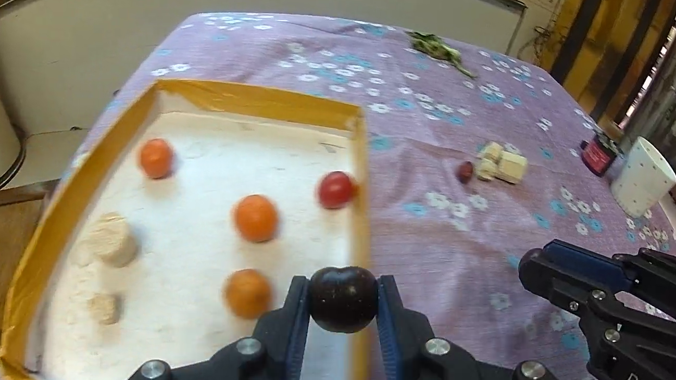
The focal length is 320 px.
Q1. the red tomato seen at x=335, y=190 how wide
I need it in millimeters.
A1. 32 millimeters

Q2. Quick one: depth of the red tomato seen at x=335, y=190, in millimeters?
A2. 255 millimeters

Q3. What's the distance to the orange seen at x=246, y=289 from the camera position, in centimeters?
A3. 18.1 centimeters

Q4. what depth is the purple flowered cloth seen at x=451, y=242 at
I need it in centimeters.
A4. 26.7 centimeters

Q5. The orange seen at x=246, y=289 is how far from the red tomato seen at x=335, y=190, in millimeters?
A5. 110 millimeters

